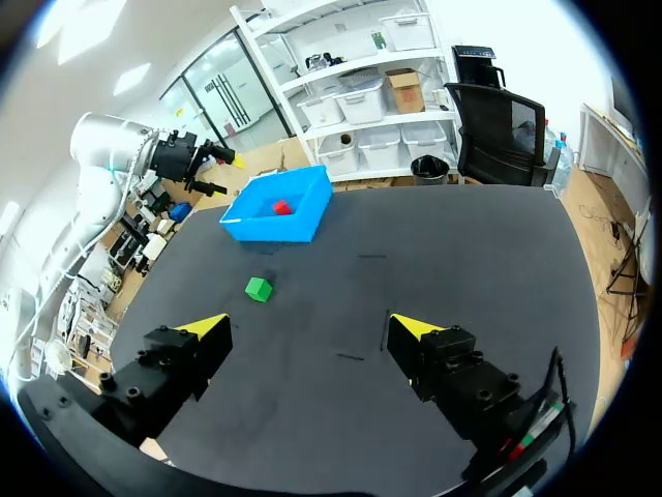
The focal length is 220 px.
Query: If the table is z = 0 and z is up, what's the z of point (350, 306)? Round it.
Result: 0 inches
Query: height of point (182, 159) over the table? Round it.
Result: 10 inches
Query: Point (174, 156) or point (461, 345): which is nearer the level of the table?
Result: point (461, 345)
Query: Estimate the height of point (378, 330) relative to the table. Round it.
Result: 0 inches
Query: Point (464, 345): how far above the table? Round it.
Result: 7 inches
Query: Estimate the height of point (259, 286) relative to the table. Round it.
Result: 1 inch
